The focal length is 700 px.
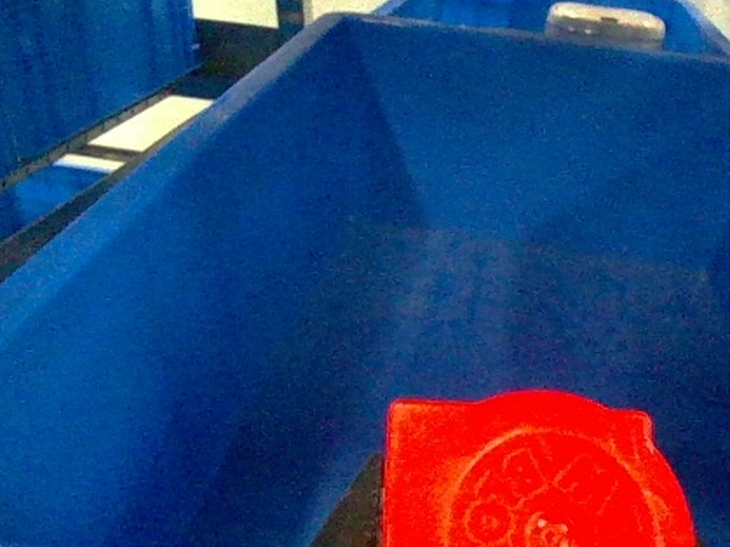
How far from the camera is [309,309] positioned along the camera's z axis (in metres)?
0.50

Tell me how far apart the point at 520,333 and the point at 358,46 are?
25.0cm

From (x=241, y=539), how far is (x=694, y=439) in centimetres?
27.2

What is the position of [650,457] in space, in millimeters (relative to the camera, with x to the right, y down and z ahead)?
(31, 20, 71)

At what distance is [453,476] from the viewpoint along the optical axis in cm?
7.4

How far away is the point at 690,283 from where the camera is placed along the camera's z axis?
0.55 meters

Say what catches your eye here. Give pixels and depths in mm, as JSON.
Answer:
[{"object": "red block", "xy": [533, 542], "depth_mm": 68}]

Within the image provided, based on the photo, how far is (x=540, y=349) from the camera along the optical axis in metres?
0.47

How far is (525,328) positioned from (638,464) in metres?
0.44

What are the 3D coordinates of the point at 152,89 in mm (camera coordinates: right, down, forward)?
(-267, -233, 933)

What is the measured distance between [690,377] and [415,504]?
17.39 inches

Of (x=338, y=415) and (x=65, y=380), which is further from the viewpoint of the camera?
(x=338, y=415)

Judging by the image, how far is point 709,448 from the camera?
15.63 inches

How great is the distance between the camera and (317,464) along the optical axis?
0.38 m

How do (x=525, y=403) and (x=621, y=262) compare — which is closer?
(x=525, y=403)

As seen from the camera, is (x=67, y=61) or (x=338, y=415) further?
(x=67, y=61)

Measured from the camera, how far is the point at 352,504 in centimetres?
7.7

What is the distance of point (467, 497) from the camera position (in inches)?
2.85
